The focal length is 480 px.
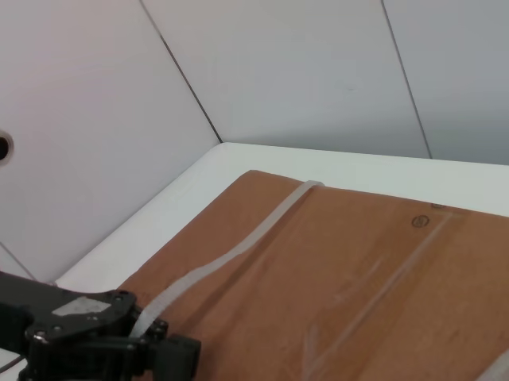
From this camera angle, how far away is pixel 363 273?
0.296 metres

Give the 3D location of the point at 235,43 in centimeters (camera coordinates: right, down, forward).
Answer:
(-3.9, -24.0, 78.4)

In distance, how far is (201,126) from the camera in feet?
3.278

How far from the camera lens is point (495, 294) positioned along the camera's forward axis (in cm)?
24.2

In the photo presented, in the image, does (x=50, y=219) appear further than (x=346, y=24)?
Yes

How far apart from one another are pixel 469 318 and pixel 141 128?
77.8 cm

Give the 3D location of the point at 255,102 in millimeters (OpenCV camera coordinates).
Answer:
(-7, -158, 848)

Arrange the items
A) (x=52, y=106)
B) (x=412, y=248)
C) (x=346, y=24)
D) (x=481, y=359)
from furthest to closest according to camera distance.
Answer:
(x=52, y=106) > (x=346, y=24) > (x=412, y=248) > (x=481, y=359)

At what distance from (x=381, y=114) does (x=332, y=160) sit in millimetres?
100

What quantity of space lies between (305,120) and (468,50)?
30.1 centimetres

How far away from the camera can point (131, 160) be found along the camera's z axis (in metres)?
0.920

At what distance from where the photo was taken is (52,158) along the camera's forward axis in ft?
2.729

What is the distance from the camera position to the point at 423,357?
23.2cm

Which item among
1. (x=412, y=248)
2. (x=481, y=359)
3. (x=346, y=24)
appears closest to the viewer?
(x=481, y=359)

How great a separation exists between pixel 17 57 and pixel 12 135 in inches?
4.88

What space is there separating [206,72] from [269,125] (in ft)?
0.512

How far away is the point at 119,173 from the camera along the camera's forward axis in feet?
2.988

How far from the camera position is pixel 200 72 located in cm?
90.1

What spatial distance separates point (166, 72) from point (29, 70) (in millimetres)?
242

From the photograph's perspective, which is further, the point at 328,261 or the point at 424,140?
the point at 424,140

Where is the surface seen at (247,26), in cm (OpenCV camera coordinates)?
(-1.9, -25.3, 73.8)

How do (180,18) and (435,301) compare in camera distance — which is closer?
(435,301)

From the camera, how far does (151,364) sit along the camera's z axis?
0.274 m
